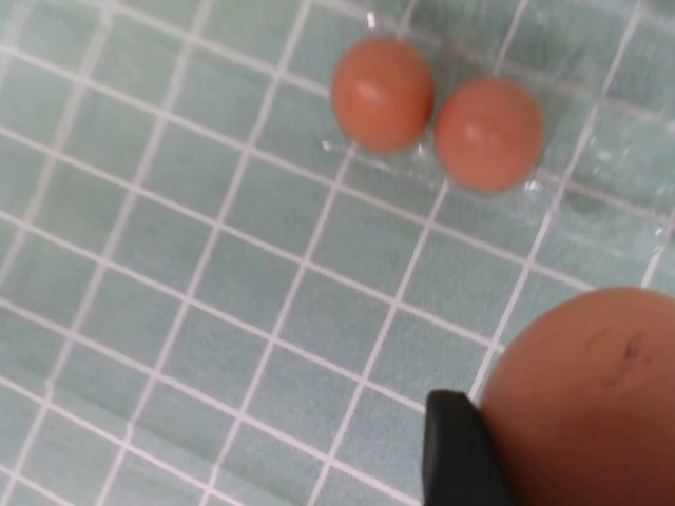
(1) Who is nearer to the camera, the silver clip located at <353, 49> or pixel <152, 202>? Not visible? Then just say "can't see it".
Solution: can't see it
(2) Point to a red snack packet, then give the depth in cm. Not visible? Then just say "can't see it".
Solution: can't see it
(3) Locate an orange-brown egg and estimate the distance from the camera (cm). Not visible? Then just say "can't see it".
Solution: <597, 406>, 9.5cm
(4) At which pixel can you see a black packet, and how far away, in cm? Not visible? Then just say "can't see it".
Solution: can't see it
